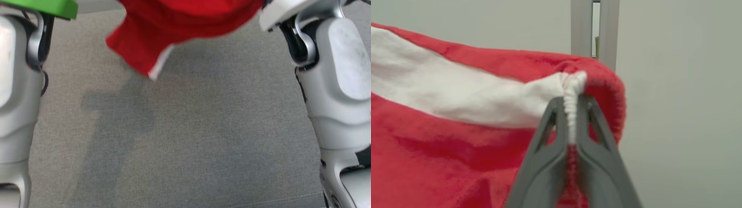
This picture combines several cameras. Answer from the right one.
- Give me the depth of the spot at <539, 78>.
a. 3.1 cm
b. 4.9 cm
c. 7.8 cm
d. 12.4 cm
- d.
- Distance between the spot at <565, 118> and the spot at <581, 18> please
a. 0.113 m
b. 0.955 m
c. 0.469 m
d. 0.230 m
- c.
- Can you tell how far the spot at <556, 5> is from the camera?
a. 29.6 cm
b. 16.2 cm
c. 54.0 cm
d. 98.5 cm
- c.
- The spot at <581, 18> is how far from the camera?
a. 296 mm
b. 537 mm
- b.
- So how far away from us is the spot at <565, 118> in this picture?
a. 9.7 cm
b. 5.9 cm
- a.
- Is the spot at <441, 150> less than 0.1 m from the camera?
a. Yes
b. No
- b.
